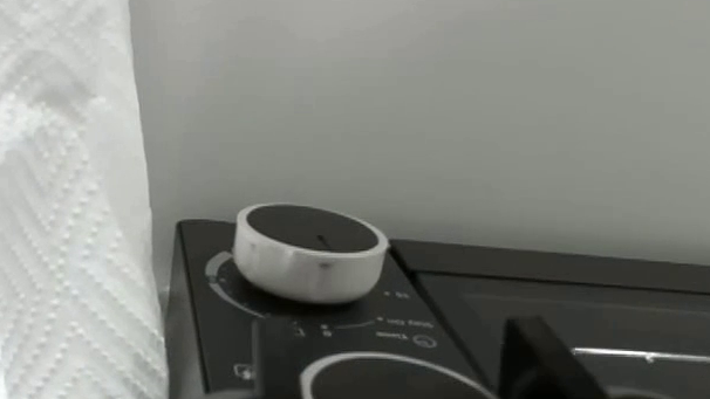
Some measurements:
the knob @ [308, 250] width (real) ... 40 mm
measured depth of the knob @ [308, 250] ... 221 mm
